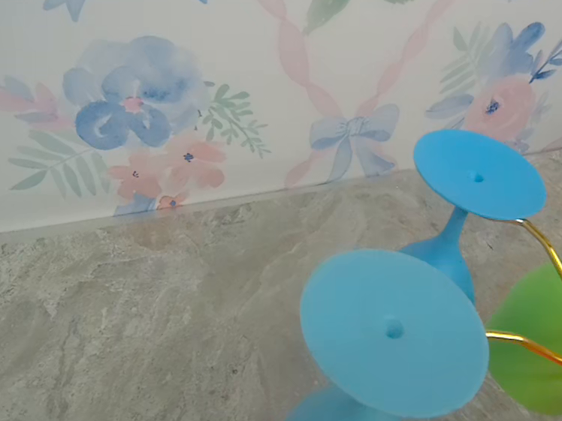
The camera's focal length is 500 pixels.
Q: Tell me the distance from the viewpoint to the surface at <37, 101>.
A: About 21.8 inches
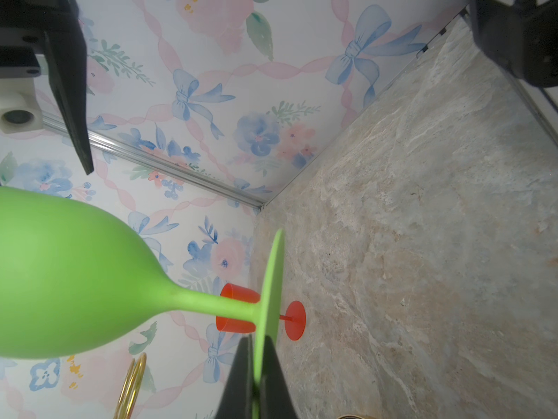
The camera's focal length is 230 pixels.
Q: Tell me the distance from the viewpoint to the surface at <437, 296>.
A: About 11.6 inches
